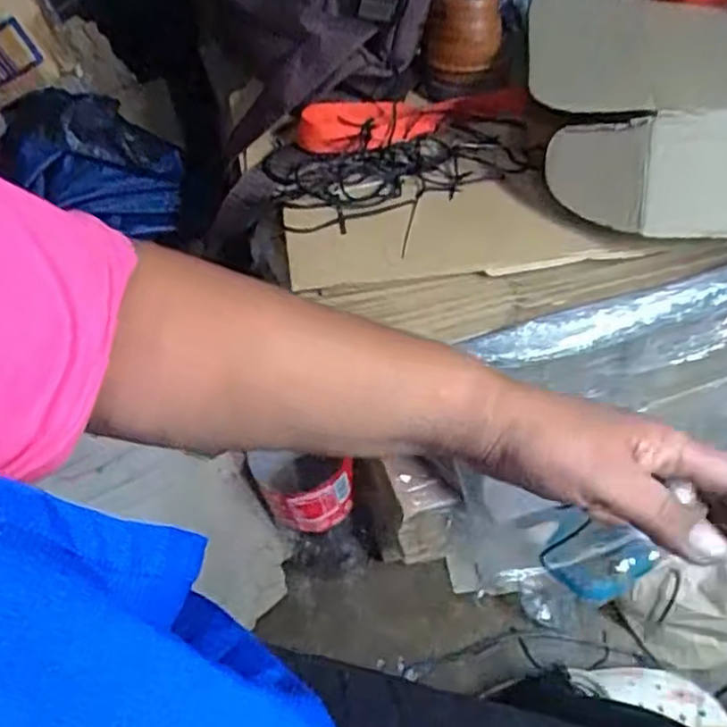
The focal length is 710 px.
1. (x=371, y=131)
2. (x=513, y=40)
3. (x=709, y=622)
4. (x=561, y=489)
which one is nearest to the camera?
(x=561, y=489)

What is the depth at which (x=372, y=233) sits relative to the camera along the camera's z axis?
1.484 ft

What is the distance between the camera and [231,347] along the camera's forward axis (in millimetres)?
313

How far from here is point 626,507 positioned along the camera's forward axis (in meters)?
0.299

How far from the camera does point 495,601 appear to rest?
77.0 cm

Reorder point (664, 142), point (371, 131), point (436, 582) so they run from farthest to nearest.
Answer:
point (436, 582) → point (371, 131) → point (664, 142)

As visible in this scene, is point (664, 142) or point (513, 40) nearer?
point (664, 142)

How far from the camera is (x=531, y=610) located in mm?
746

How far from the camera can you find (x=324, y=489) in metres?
0.643

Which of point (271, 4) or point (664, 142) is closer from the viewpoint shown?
point (664, 142)

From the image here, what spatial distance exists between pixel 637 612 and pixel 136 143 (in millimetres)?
650

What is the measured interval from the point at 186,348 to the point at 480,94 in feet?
1.068

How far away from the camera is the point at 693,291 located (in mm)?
448

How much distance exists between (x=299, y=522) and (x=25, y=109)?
0.420 meters

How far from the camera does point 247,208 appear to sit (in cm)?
48.8

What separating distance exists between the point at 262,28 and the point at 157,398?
35.4 cm

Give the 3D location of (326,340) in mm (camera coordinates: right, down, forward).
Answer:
(-17, -10, 320)

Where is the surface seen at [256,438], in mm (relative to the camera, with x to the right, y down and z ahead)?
(-52, 37, 345)

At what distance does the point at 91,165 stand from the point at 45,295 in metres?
0.333

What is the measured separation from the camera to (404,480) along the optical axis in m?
0.626

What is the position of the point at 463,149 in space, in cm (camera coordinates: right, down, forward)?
(7.0, -15.0, 49.9)

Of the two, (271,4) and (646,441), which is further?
(271,4)
